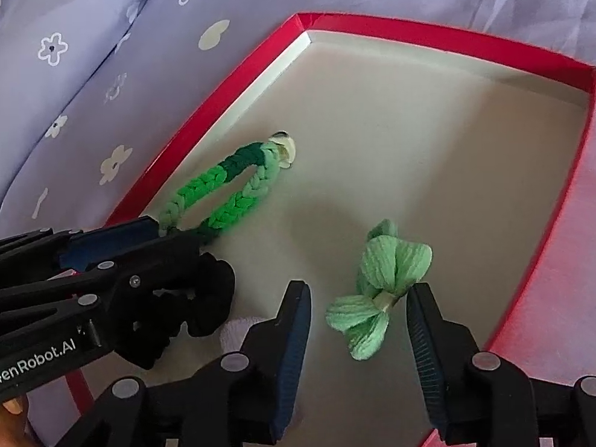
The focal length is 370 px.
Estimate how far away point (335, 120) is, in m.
0.214
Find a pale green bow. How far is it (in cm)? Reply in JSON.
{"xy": [391, 265], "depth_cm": 13.9}
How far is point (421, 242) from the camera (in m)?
0.158
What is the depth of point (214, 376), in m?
0.071
